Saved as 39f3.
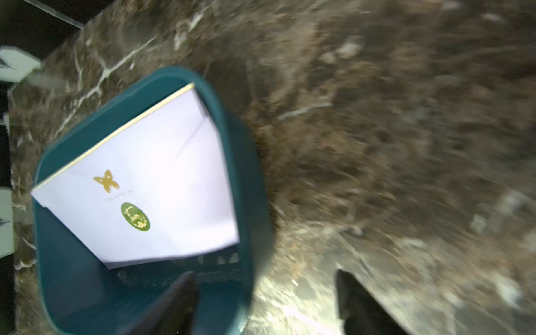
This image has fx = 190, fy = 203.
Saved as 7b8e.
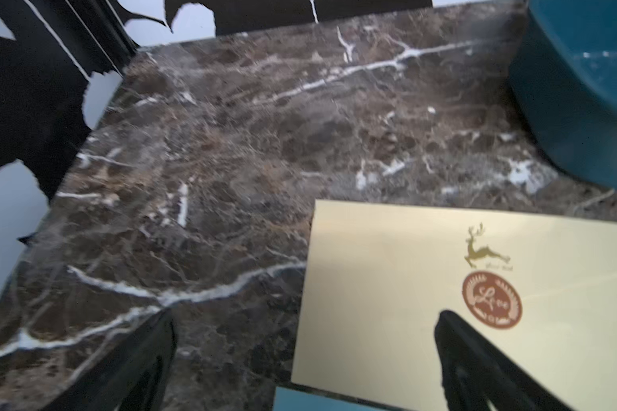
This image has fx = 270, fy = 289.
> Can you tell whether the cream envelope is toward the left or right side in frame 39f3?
Left
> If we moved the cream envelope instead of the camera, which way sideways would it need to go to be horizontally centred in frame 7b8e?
Left
